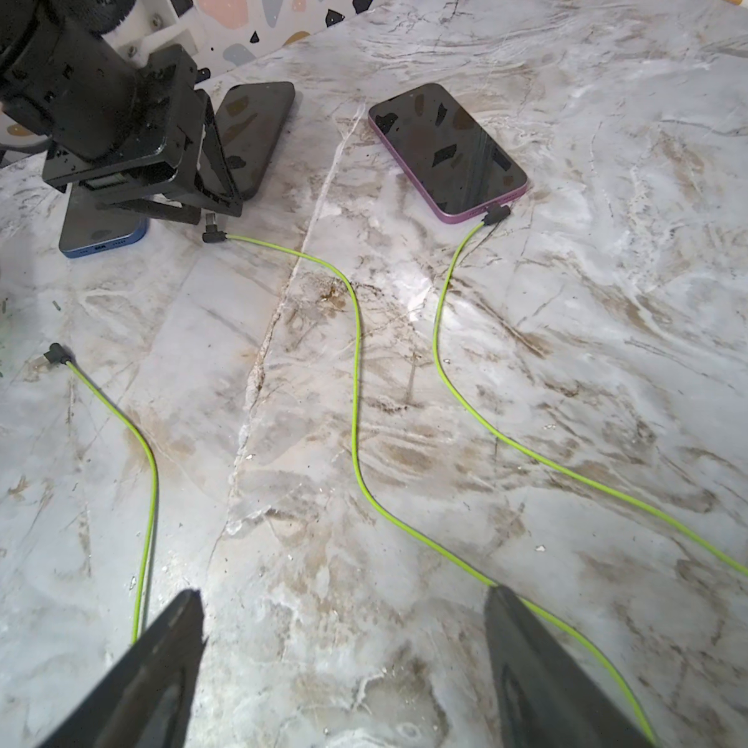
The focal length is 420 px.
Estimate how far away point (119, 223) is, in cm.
34.3
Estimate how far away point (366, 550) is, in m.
0.206
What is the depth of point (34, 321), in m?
0.313
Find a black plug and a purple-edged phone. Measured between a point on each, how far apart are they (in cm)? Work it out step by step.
Black plug: pixel (56, 354), depth ~ 28.6 cm
Purple-edged phone: pixel (467, 177), depth ~ 31.1 cm
Difference across the image ~ 31.3 cm
Depth difference = 31.1 - 28.6 = 2.5 cm
Total distance = sqrt(difference across the image**2 + depth difference**2) = sqrt(31.3**2 + 2.5**2) = 31.4 cm
